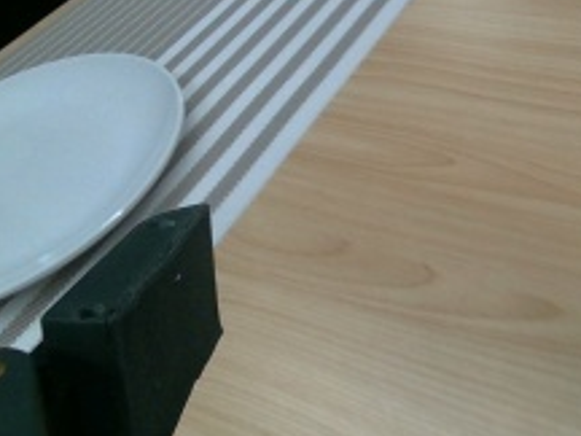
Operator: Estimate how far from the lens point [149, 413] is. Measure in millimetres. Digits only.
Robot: 75
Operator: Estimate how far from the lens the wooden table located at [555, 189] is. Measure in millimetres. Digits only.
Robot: 241
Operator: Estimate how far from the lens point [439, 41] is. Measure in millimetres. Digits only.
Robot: 336
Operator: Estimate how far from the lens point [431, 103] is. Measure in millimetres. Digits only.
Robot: 301
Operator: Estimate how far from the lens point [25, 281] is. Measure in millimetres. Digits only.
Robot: 282
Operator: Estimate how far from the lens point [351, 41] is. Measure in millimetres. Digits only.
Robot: 364
